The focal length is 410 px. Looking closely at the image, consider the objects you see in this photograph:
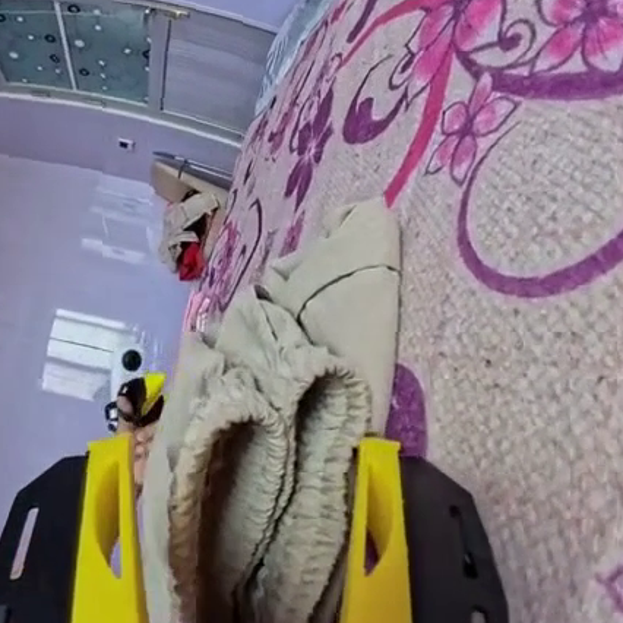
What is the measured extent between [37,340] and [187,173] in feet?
4.33

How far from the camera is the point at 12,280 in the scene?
2.17m

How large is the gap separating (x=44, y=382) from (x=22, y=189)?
1.28m

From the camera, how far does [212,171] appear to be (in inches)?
84.49

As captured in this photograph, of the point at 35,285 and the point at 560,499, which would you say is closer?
the point at 560,499

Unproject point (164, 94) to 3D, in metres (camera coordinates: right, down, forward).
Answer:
(-0.593, -0.997, 1.690)

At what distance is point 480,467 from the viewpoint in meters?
0.11

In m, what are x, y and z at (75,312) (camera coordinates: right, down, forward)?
(-1.411, -0.064, 2.267)

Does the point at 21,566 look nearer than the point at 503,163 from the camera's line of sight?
Yes

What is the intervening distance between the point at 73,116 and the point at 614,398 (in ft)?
7.89

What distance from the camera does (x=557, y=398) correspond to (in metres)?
0.10

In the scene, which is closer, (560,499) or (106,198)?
(560,499)

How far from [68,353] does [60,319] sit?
0.704ft

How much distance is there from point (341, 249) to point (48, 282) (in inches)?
102.59

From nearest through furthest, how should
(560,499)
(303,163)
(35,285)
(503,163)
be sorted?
1. (560,499)
2. (503,163)
3. (303,163)
4. (35,285)

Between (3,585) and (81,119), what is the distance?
2.38 metres

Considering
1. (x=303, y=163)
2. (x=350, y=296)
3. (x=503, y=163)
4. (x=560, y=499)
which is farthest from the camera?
(x=303, y=163)

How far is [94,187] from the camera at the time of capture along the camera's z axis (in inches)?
95.46

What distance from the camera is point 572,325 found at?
0.323ft

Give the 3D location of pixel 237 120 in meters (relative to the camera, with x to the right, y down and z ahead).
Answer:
(-0.301, -0.881, 1.821)

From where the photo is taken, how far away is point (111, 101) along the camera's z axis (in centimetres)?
176.0

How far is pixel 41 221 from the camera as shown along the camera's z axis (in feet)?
7.50

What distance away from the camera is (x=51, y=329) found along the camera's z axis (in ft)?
7.22
